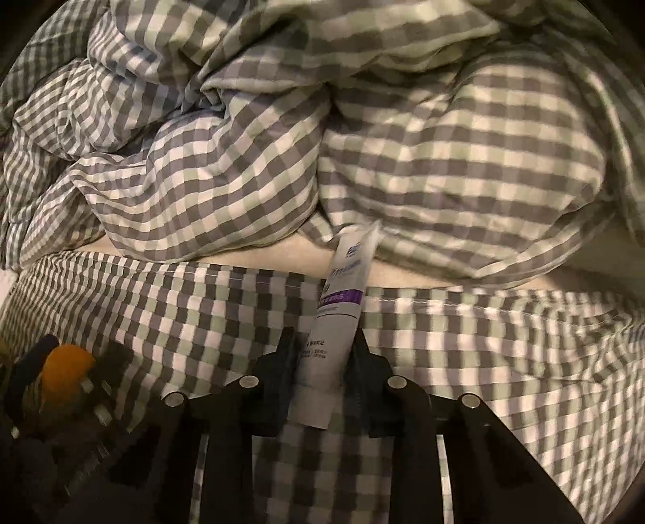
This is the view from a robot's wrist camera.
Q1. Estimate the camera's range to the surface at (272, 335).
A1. around 13.2 centimetres

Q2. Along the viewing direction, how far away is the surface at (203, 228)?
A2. around 14.5 centimetres

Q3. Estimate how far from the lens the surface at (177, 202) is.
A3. around 14.1 centimetres

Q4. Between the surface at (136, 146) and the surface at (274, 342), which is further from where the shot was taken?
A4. the surface at (136, 146)

